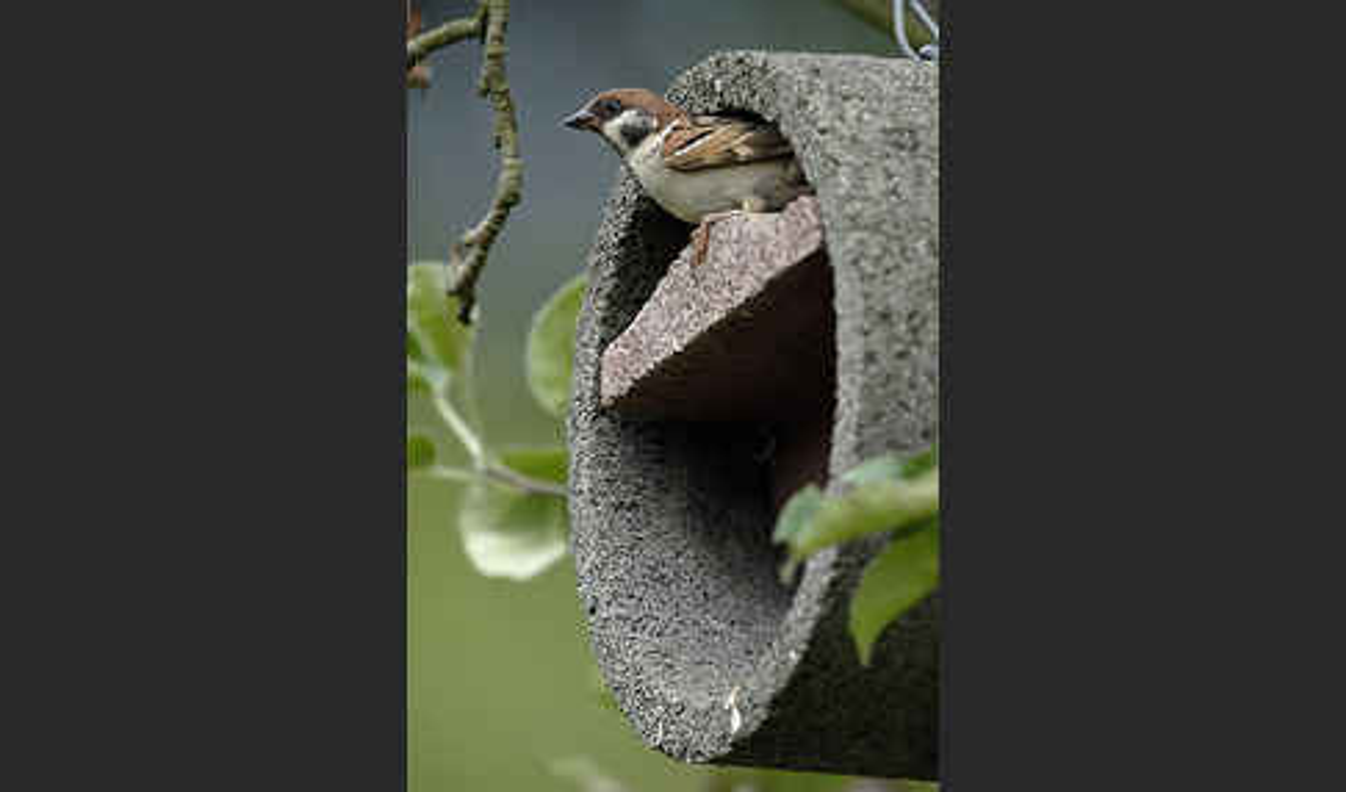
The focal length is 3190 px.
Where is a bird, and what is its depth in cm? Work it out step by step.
Position in the image: (696, 159)
Opposite edges: (577, 112), (810, 192)
Apparent size = √((810 - 577)² + (192 - 112)²) = 246 px
Actual size ≈ 11.3 cm
Distance from the camera = focal length · actual size / apparent size = 3190 · 11.3 / 246 = 146.5 cm
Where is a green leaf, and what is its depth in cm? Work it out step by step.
Position in the image: (868, 513)
Opposite edges: (790, 541), (937, 486)
Apparent size = √((937 - 790)² + (541 - 486)²) = 157 px
Actual size ≈ 6.0 cm
Distance from the camera = focal length · actual size / apparent size = 3190 · 6.0 / 157 = 121.9 cm
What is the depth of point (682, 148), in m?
1.458
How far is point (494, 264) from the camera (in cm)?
170.3
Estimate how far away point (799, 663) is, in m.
1.313
